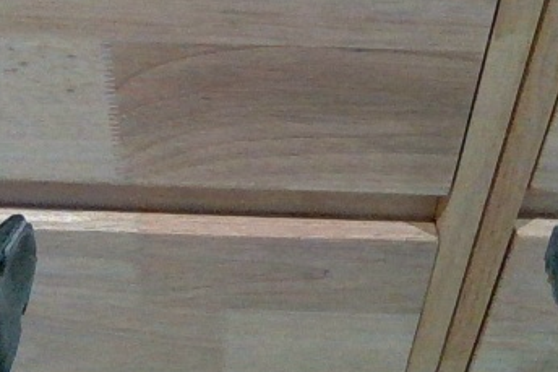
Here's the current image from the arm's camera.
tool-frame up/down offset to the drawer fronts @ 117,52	5.7 cm down
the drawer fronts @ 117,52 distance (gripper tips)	21.1 cm
